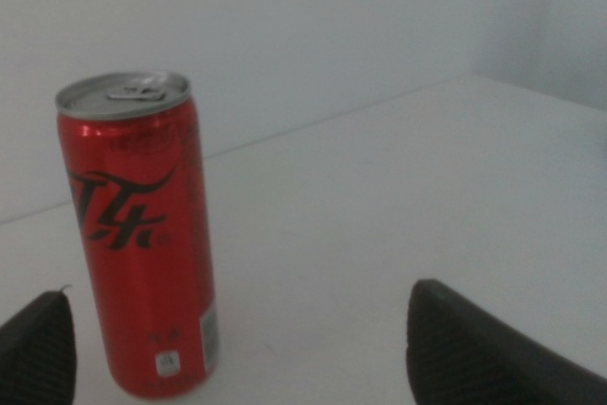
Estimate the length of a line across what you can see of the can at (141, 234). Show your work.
Physical span ≈ 5.3 cm
Endpoints: (84, 247), (206, 221)
Span in the image = sqrt((206 - 84)^2 + (247 - 221)^2) = 125 px
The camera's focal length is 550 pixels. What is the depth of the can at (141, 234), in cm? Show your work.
Distance = focal length * physical span / span in the image = 550 * 5.3 / 125 = 23.3 cm
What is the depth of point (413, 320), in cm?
11.3
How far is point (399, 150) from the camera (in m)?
0.48
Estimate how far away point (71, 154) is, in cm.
20.7
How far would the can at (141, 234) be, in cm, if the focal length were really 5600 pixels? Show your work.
Distance = focal length * physical span / span in the image = 5600 * 5.3 / 125 = 237.4 cm
